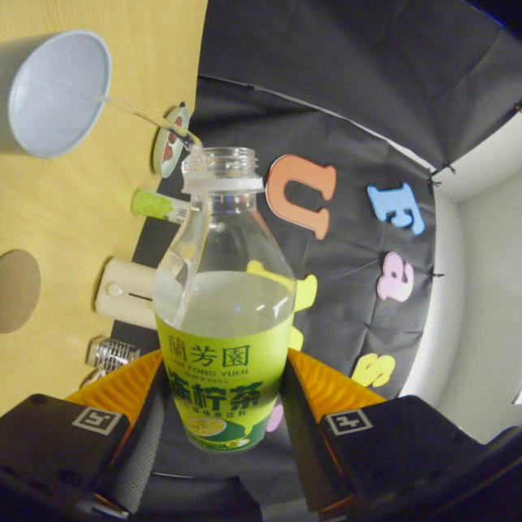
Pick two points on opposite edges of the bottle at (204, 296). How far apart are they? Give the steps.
Real size ≈ 5.4 cm
Edge pixels: (154, 291), (293, 307)
Size in pixels = √((293 - 154)² + (307 - 291)²) = 140 px
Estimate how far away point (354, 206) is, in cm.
96.5
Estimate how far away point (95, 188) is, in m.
0.352
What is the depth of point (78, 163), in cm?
27.9
